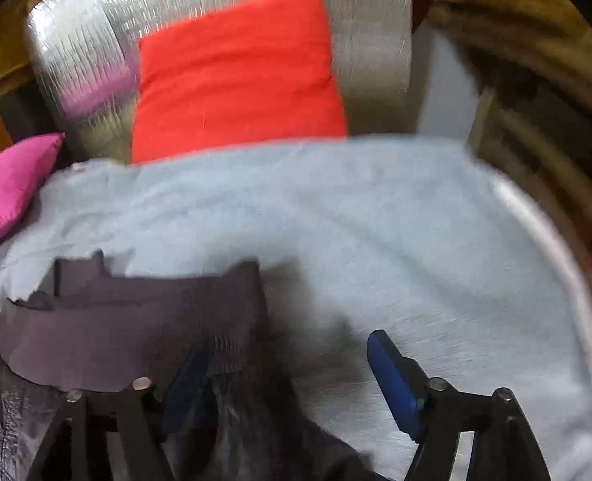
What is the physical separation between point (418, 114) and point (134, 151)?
2.108 ft

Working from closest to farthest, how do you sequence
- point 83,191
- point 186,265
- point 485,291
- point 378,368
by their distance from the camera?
point 378,368 < point 485,291 < point 186,265 < point 83,191

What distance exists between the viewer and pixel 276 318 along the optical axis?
0.168 metres

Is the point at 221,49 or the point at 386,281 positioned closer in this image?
the point at 386,281

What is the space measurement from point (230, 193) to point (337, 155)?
13.3cm

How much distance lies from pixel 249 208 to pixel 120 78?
1.944 ft

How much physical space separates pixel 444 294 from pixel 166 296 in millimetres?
210

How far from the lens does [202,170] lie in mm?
299

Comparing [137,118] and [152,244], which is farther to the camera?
[137,118]

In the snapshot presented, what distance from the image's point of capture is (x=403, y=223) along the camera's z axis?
0.712 feet

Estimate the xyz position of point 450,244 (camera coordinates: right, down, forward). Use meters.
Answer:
(0.135, 0.001, 0.196)

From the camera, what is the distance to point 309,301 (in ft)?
0.573

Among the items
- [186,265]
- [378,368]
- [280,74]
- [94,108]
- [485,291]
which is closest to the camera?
[378,368]

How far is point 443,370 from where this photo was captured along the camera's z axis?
0.129 metres

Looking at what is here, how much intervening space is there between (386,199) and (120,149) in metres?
0.752

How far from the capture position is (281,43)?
33.6 cm

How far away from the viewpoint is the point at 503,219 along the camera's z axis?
0.210 meters

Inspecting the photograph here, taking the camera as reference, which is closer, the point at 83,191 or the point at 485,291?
the point at 485,291

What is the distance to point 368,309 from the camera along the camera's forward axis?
0.544 ft

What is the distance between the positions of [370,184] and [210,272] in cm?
17.9

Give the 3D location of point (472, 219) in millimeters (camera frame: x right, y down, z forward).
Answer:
(177, -25, 214)

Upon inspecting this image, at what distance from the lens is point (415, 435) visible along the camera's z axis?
0.057 m

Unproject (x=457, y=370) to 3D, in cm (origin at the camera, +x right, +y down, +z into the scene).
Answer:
(10.7, 8.2, 12.7)
